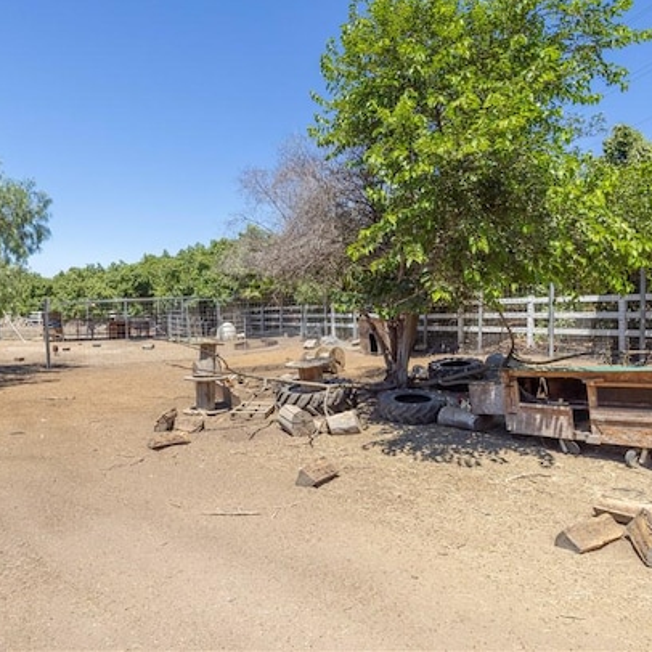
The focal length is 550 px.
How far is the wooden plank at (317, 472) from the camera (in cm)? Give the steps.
Endpoints: (295, 484), (334, 465)
Real size ≈ 41.4 cm
Size in the image = √((334 − 295)² + (484 − 465)²) = 43 px
Distance = focal length × real size / size in the image = 550 × 41.4 / 43 = 529.5 cm
